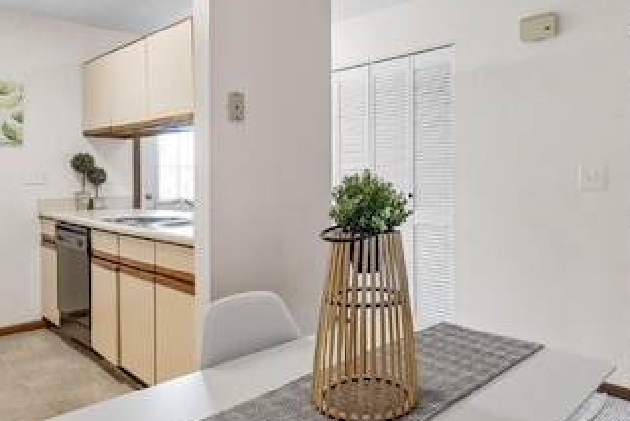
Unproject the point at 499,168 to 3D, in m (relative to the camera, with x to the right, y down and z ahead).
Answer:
(1.13, -0.26, 2.98)

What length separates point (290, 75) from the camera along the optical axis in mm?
2434

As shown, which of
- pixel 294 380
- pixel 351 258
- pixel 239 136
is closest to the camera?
pixel 351 258

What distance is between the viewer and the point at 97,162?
14.8 feet

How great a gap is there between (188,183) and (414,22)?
2435mm

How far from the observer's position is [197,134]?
86.0 inches

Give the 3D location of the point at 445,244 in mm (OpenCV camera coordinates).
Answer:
(902, 224, 3393)

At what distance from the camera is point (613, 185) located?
2455 millimetres

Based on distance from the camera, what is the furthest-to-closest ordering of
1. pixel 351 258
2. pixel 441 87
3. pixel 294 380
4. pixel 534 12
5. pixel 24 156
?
pixel 24 156 > pixel 441 87 > pixel 534 12 > pixel 294 380 > pixel 351 258

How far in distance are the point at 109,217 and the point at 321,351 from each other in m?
3.08

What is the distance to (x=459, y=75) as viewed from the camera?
10.4ft

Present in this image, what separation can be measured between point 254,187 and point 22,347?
2.54m

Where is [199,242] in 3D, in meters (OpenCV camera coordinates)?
(-0.47, 0.13, 2.25)

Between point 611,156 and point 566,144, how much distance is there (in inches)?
10.0

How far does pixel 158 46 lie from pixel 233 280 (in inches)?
70.5

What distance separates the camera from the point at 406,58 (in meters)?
3.53

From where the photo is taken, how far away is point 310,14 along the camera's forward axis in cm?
252

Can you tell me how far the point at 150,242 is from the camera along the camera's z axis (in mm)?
2758

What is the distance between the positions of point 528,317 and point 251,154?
1.84m

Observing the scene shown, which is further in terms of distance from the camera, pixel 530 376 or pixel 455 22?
pixel 455 22

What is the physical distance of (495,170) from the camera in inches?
118

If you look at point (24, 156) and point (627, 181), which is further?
point (24, 156)

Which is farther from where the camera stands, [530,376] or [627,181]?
[627,181]
